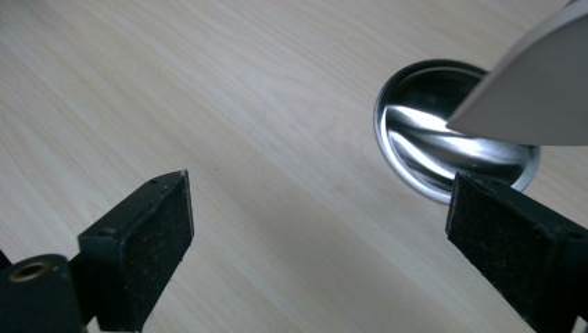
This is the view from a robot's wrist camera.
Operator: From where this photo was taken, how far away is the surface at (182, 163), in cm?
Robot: 25.4 cm
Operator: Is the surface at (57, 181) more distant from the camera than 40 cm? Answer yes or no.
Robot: no
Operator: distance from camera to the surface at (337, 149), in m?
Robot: 0.263 m
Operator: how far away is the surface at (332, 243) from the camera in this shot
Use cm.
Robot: 23.4 cm
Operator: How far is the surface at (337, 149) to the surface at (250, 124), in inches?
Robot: 3.2 in
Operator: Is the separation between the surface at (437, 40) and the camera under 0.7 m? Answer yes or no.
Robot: yes
